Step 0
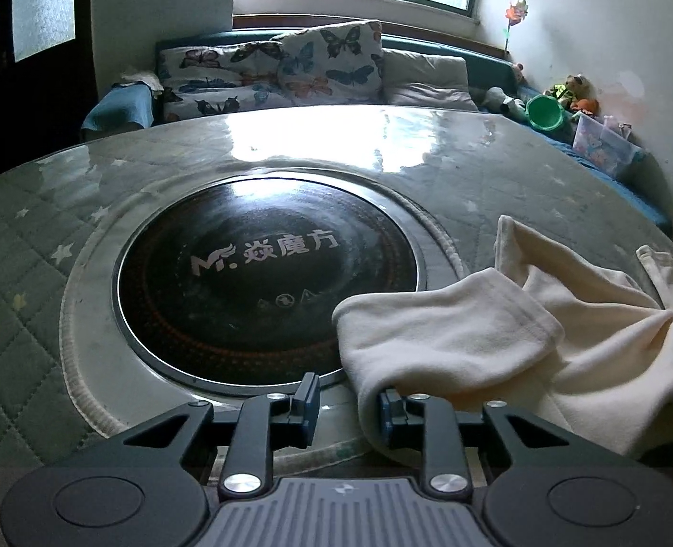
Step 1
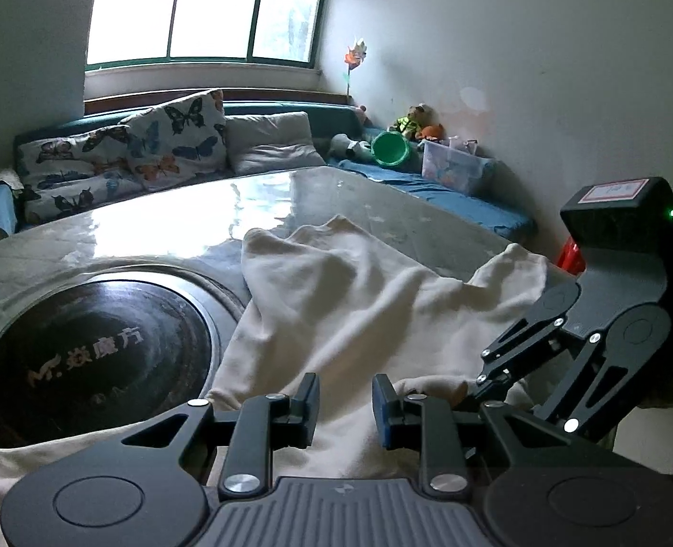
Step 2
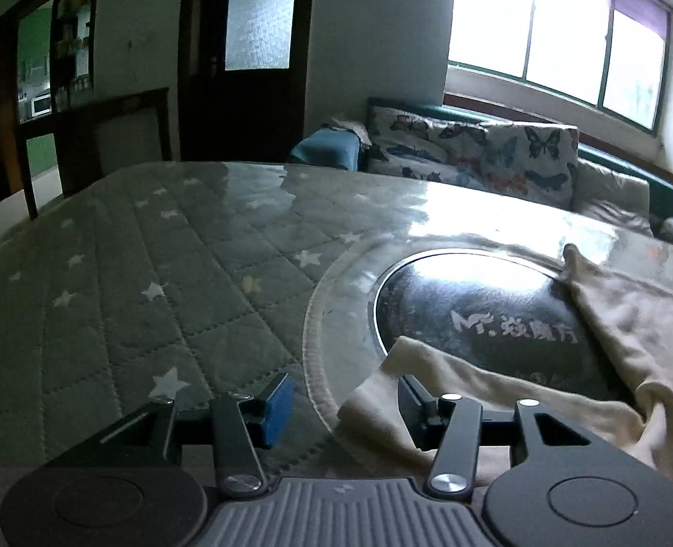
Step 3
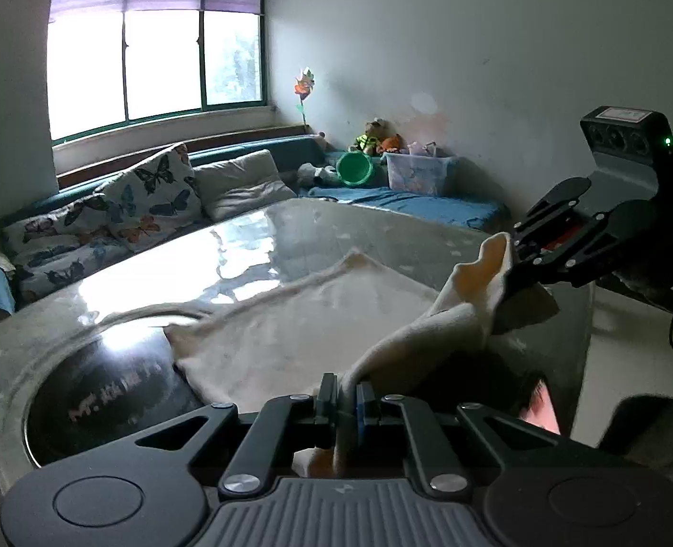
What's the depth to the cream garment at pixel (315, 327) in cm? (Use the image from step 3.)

36.3 cm or so.

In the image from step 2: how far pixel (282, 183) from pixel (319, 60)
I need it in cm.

I get 167.2 cm.

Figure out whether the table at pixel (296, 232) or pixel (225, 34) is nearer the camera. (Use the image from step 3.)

The table at pixel (296, 232).

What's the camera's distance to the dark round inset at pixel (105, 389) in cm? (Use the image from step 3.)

28.3 cm.

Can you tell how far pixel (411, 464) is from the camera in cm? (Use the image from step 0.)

It's roughly 14.9 cm from the lens.

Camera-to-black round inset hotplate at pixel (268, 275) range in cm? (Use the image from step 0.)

About 24.8 cm.

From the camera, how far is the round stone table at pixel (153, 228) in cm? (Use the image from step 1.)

The round stone table at pixel (153, 228) sits about 44.1 cm away.

